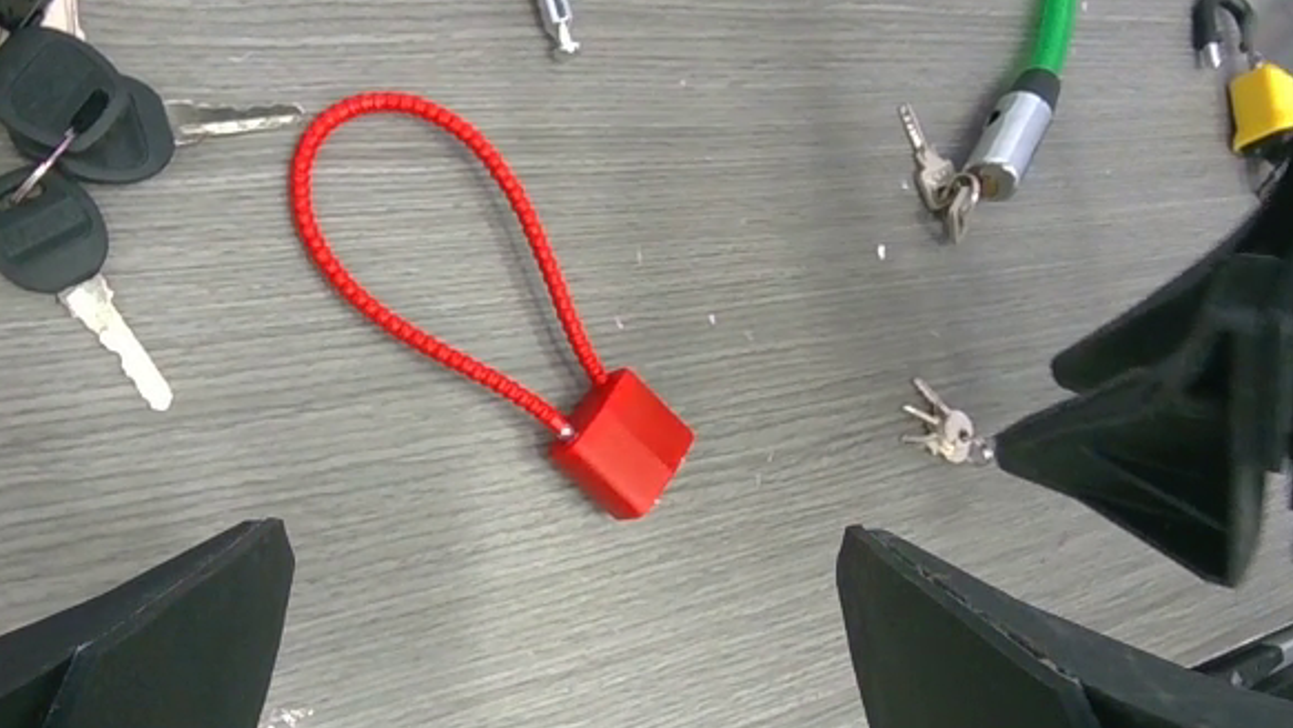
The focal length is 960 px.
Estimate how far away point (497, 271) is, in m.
0.280
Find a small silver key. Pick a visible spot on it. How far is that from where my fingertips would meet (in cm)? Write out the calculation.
Where the fingertips would meet: at (558, 544), depth ≈ 14.9 cm
Small silver key: at (85, 300), depth ≈ 22.9 cm
Forward = object depth − fingertip depth = 22.9 − 14.9 = 8.0 cm
Right of the fingertips ≈ -11.5 cm
Down from the fingertips ≈ -4.8 cm
Distance = √(forward² + right² + down²) = √(8.0² + (-11.5)² + (-4.8)²) = 14.8 cm
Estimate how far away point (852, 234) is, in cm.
34.2
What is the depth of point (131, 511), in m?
0.232
